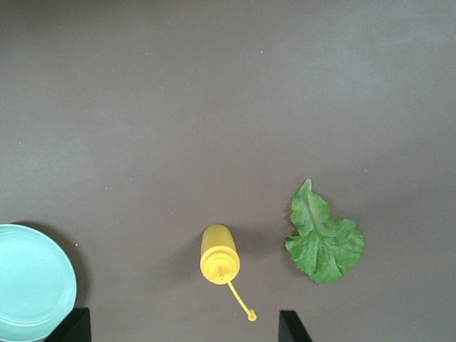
Fingers closer to the yellow squeeze bottle or the green lettuce leaf?
The yellow squeeze bottle
